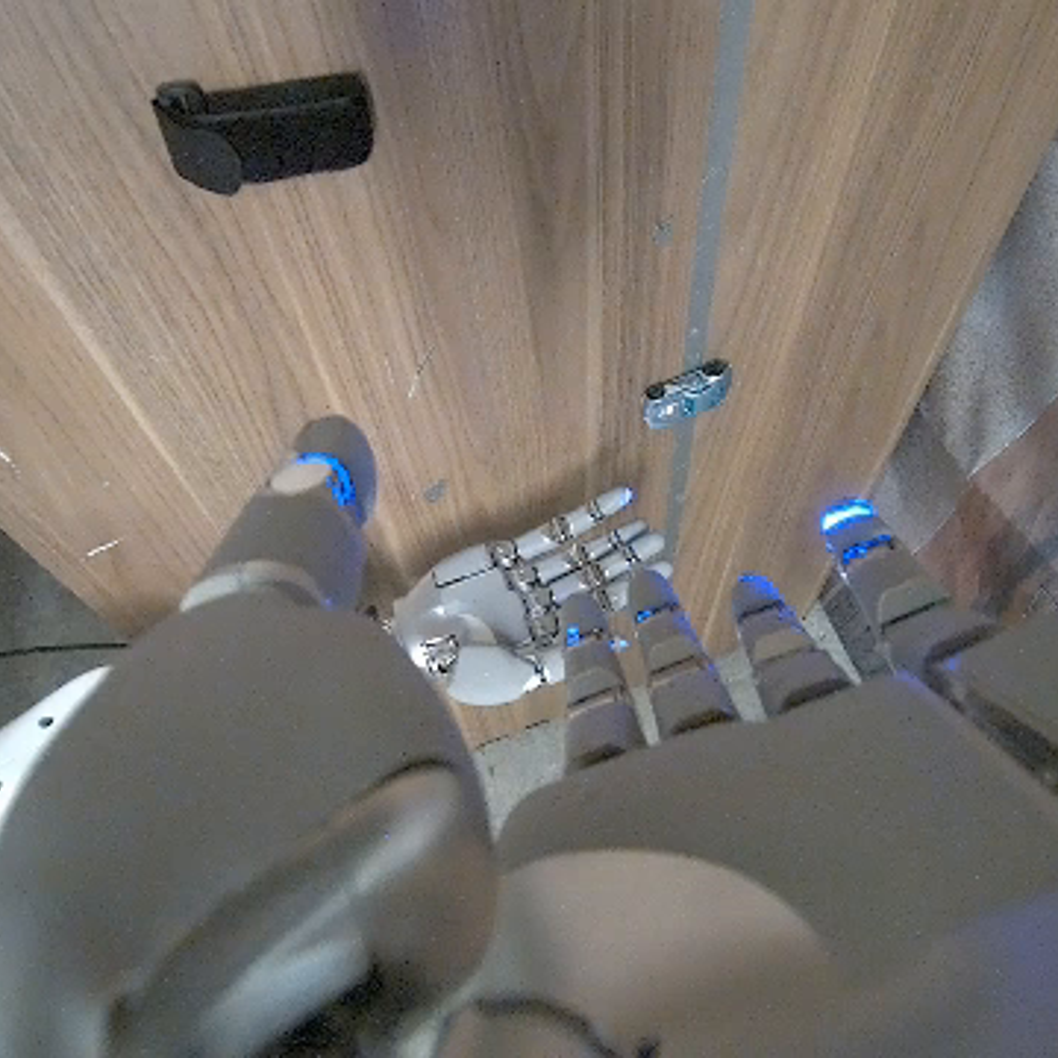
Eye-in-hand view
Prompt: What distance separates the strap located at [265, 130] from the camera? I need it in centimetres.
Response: 27.0

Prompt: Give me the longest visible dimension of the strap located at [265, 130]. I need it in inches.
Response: 3.4

